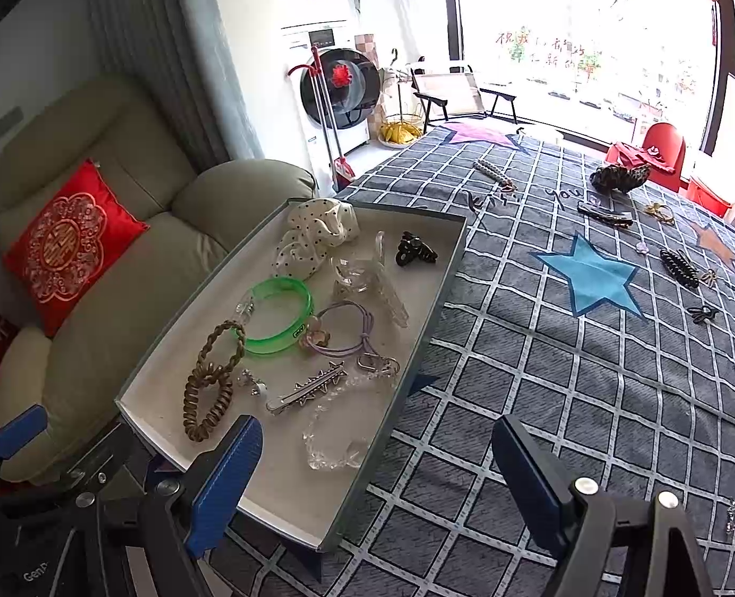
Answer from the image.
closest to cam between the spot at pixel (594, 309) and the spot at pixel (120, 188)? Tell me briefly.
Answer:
The spot at pixel (594, 309), I think.
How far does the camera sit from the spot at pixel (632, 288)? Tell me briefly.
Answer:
Estimated at 25.3 centimeters.
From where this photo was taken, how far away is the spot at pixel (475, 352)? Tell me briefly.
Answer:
Depth: 23.1 centimeters.
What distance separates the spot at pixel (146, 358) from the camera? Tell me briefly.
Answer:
Depth: 23.2 centimeters.
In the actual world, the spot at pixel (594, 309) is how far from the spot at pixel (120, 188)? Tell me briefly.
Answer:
Roughly 111.8 centimeters in a straight line.
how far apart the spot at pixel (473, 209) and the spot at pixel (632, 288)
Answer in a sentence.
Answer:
It's about 20.2 centimeters.
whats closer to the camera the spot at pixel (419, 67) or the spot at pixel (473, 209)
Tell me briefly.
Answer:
The spot at pixel (473, 209), by the look of it.
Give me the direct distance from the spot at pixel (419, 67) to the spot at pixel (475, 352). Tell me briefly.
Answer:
Roughly 178.7 centimeters in a straight line.
